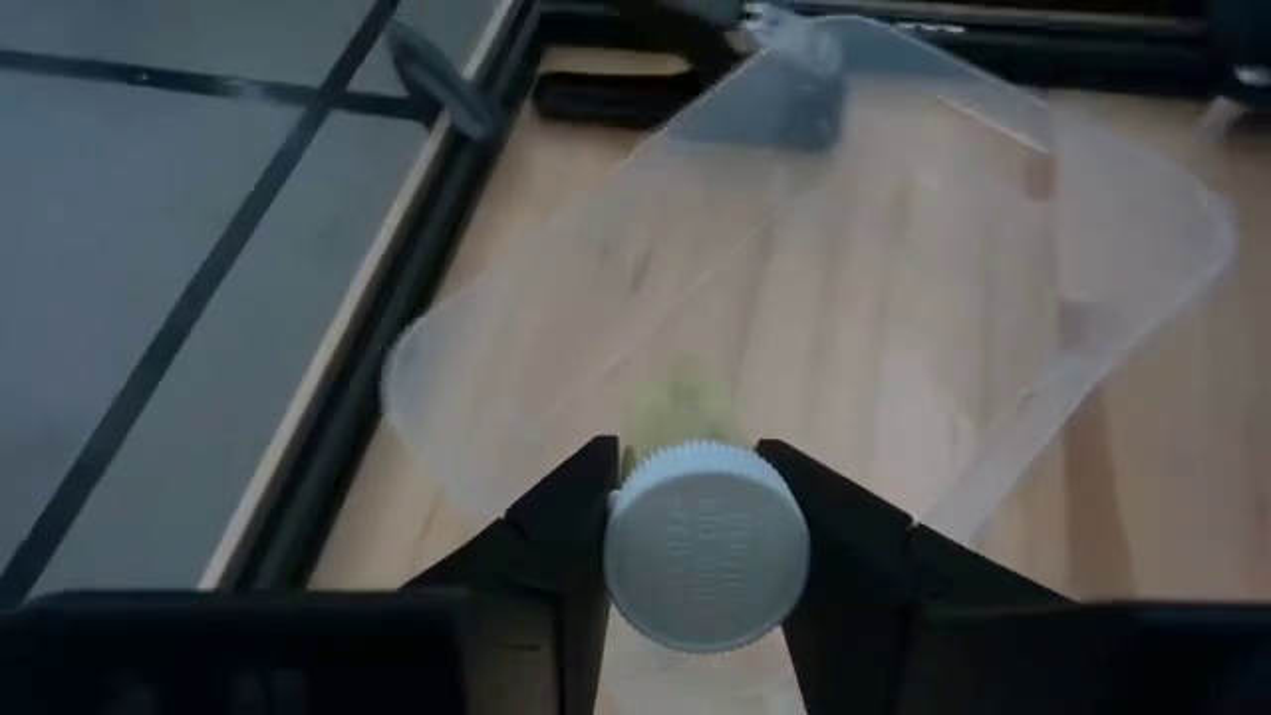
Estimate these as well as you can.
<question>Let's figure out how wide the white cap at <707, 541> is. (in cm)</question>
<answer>2.4</answer>
